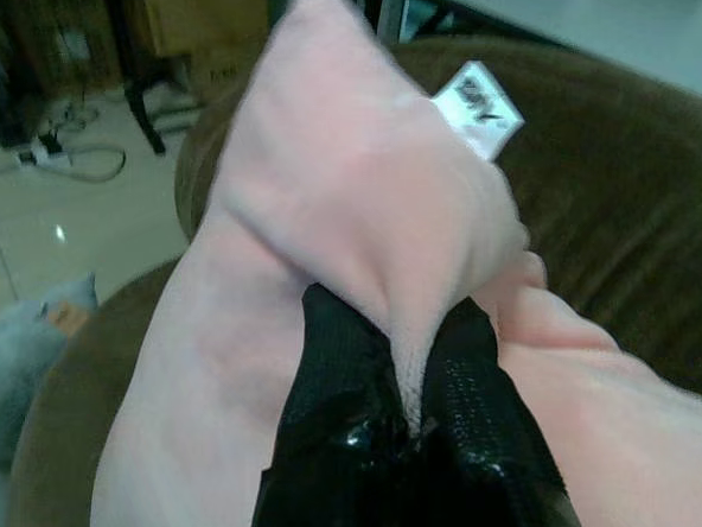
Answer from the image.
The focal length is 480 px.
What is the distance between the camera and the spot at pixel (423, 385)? 6 cm
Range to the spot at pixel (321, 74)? 14 cm
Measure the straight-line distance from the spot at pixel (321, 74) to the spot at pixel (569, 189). 39 cm
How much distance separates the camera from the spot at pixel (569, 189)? 46 cm
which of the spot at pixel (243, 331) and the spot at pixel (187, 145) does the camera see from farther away the spot at pixel (187, 145)
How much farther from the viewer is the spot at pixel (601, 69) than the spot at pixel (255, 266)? 37 cm
